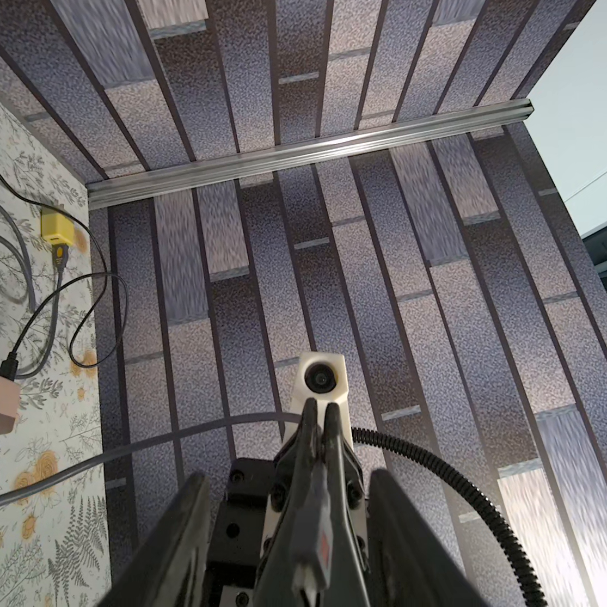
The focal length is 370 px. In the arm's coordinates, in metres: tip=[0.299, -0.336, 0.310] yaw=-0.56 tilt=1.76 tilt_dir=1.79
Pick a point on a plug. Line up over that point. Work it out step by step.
Plug: pixel (313, 540)
Where the gripper would land: left of the image
Offset right in the image ≈ 0.010 m
Offset up in the image ≈ -0.012 m
Image right, in the arm's axes = (cos(yaw), sin(yaw)) = (cos(-0.56), sin(-0.56)) = (0.847, -0.531)
Image up, in the arm's axes = (-sin(yaw), cos(yaw)) = (0.531, 0.847)
Move = offset right × image right + offset up × image up = 0.010 × (0.847, -0.531) + (-0.012) × (0.531, 0.847) = (0.002, -0.015) m
Target = tip + move = (0.299, -0.336) + (0.002, -0.015) = (0.301, -0.351) m
Distance to move = √(0.002² + (-0.015)²) = 0.015 m
Lined up already (within 0.02 m)? 0.015 < 0.02, so yes
